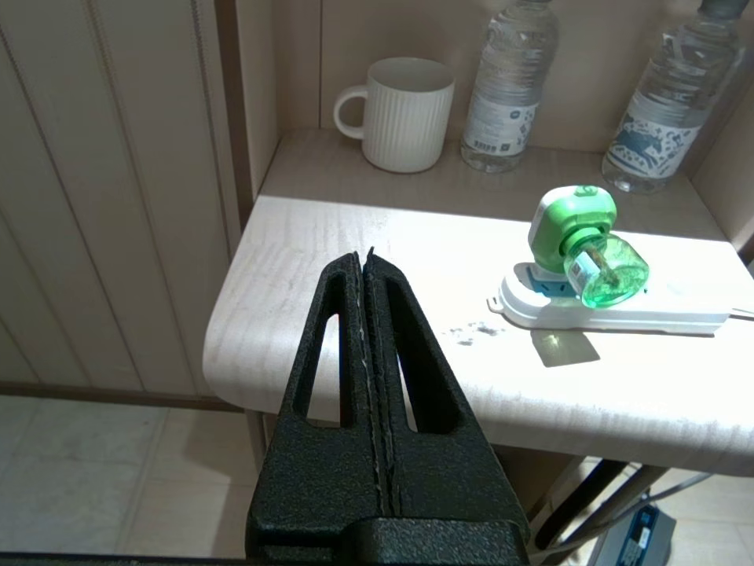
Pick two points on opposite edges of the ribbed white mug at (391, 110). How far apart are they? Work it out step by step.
Actual size ≈ 12.0 cm
Edge pixels: (380, 167), (402, 58)
Apparent size = √((402 − 380)² + (167 − 58)²) = 111 px
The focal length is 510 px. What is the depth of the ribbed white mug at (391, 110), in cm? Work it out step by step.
Distance from the camera = focal length × actual size / apparent size = 510 × 12.0 / 111 = 55.1 cm
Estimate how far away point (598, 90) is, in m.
0.585
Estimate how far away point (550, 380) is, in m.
0.399
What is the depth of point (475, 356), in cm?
41.1
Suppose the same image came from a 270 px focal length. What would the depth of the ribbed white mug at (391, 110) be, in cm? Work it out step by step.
Distance from the camera = focal length × actual size / apparent size = 270 × 12.0 / 111 = 29.2 cm
